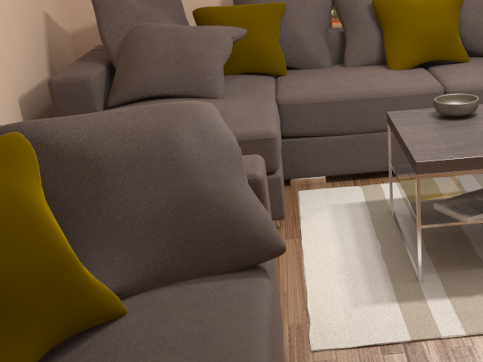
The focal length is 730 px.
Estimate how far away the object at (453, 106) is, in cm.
359.0
